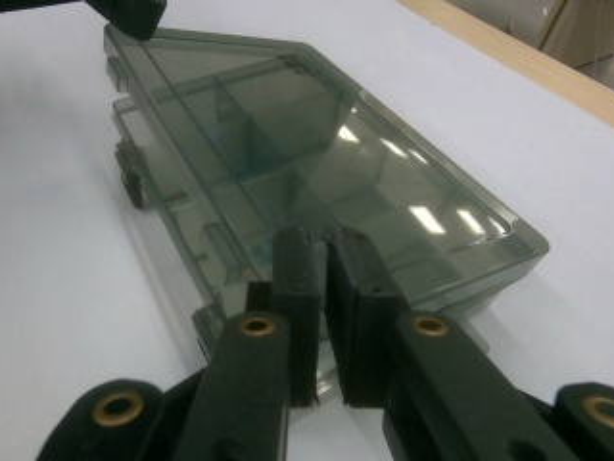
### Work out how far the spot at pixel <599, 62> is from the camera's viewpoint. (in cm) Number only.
172.5

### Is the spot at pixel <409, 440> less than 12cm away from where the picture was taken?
Yes

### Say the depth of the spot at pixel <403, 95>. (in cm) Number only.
33.5

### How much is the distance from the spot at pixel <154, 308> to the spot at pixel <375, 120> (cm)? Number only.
15.9

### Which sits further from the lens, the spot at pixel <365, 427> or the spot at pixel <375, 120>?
spot at pixel <375, 120>

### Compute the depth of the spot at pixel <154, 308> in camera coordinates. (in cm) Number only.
19.6

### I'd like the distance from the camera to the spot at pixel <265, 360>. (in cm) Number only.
6.0

